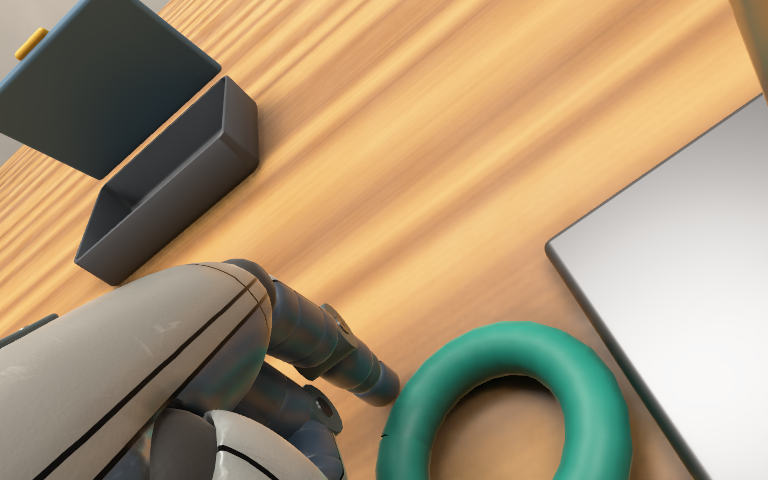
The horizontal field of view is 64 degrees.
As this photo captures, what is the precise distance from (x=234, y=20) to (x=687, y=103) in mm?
662

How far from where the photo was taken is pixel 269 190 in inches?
15.06

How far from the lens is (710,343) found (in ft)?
0.479

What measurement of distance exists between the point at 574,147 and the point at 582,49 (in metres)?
0.060

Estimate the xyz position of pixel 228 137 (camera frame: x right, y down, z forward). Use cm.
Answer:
(-10.1, -6.7, 39.9)

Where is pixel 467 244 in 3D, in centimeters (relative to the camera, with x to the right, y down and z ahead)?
(3.2, 0.2, 23.5)

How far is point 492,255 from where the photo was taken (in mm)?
223

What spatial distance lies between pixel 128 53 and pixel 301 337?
0.372 meters

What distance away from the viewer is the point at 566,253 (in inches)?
7.50

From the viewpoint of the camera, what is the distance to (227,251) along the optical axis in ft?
1.206

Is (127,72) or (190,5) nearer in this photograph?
(127,72)

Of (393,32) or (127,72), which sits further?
(127,72)

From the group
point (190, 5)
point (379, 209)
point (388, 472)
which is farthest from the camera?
point (190, 5)

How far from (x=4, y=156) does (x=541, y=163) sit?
2.145 m

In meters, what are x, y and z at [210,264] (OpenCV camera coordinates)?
(-0.034, 0.005, 0.121)

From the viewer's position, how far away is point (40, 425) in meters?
0.064

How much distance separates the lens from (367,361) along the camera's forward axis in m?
0.181

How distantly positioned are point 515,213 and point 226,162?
9.35 inches

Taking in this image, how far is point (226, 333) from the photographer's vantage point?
0.101 metres

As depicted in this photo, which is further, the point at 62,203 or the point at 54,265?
the point at 62,203

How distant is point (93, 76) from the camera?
0.445 meters

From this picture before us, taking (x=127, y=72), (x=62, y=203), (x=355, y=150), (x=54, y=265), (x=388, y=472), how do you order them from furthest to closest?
(x=62, y=203)
(x=54, y=265)
(x=127, y=72)
(x=355, y=150)
(x=388, y=472)

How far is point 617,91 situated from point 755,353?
12.6 cm
